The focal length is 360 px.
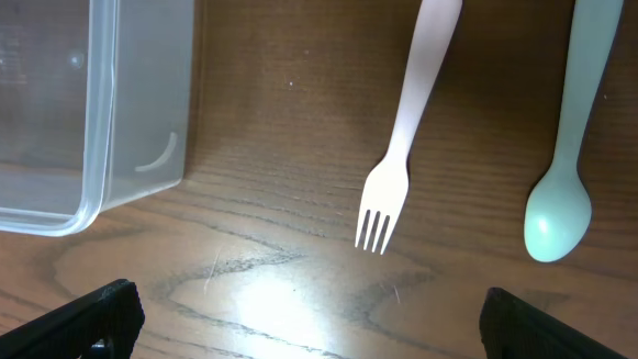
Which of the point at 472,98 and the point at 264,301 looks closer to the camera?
the point at 472,98

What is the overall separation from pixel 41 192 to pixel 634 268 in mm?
385

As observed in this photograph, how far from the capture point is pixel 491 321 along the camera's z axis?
0.09 m

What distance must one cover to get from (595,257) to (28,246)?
0.38 metres

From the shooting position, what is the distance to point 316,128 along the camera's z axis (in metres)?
0.22

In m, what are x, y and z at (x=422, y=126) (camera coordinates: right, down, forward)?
(0.062, -0.031, 0.216)

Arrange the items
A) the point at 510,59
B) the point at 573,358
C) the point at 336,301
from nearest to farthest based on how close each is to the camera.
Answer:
the point at 573,358, the point at 510,59, the point at 336,301

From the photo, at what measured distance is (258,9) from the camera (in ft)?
0.73

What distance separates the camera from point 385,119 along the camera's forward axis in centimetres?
21.8

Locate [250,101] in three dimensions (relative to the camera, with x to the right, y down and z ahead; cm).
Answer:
(-4.4, -5.0, 22.7)

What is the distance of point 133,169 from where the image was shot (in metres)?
0.19

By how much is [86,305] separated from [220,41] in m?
0.19

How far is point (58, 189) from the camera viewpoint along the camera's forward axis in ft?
0.81

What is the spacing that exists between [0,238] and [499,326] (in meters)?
0.33

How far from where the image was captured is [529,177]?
21.1 centimetres

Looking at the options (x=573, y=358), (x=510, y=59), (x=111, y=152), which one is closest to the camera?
(x=573, y=358)

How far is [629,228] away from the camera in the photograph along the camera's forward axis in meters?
0.21

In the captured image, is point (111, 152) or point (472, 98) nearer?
point (111, 152)

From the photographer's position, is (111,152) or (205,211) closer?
(111,152)

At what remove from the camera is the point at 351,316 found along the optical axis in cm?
23.1

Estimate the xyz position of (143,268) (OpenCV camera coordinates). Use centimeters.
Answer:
(-12.5, 6.3, 24.6)

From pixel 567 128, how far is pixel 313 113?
5.69 inches

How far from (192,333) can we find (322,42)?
0.704 feet
